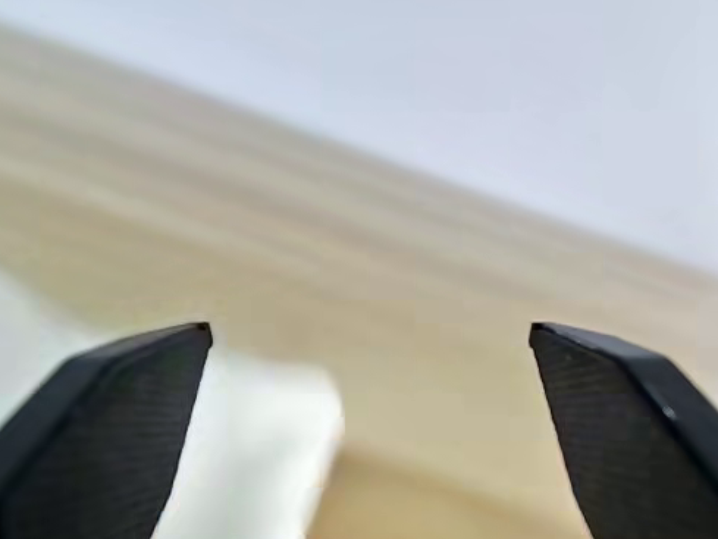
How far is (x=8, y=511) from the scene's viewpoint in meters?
0.043

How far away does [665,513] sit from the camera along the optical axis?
0.190 ft

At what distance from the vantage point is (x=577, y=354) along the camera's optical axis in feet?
0.267

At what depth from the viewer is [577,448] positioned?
0.081 m

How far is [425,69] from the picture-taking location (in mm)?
456

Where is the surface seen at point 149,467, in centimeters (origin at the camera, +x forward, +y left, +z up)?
(7.2, 3.6, -3.4)

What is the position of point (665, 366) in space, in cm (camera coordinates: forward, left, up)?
(6.9, -4.6, -1.5)

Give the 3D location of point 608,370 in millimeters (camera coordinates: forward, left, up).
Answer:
(72, -39, -16)

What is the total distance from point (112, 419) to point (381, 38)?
0.453m

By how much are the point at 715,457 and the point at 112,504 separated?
79 mm

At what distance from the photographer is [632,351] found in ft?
0.240

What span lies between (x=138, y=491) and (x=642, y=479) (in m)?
0.076

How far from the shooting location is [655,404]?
62mm

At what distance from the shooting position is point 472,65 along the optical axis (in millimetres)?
455

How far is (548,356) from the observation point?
9.3 cm

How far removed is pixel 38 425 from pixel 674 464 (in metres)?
0.080

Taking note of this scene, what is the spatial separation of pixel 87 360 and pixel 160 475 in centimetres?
2.7

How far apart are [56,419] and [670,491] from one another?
0.079 m
